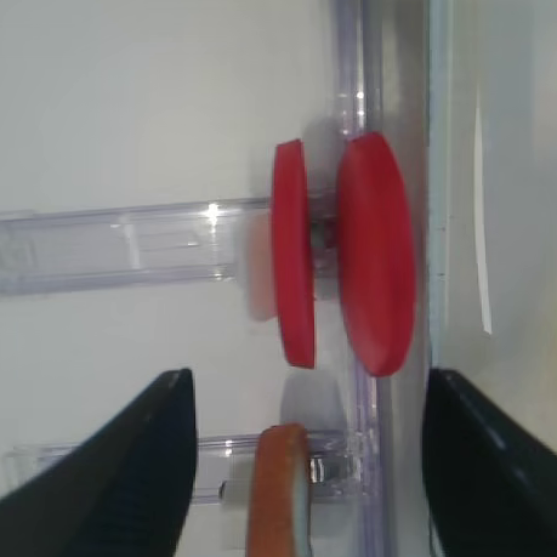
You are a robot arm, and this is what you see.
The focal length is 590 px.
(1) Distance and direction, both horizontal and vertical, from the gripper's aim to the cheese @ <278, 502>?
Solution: Left 10 mm and down 84 mm.
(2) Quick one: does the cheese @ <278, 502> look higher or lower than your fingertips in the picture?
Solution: Lower.
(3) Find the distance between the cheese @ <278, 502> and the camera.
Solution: 205 mm.
